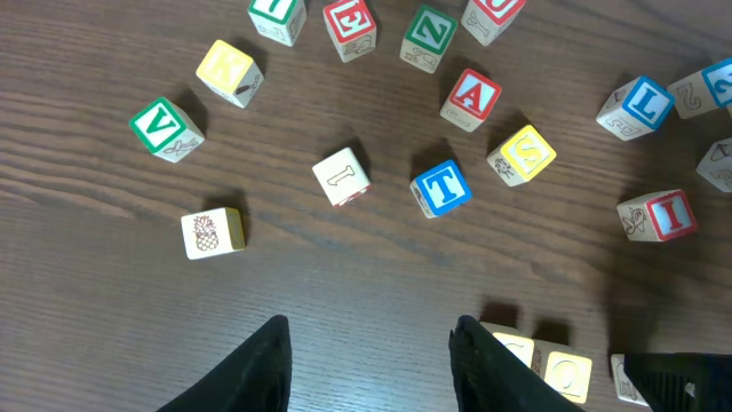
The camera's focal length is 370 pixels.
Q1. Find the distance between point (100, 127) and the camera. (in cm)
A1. ~28.1 cm

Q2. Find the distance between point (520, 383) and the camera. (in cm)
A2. ~6.1 cm

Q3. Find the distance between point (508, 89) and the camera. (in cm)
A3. ~29.1 cm

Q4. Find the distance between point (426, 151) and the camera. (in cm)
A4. ~28.6 cm

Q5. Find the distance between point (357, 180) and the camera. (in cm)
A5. ~25.2 cm

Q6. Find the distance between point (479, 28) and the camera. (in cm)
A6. ~28.1 cm

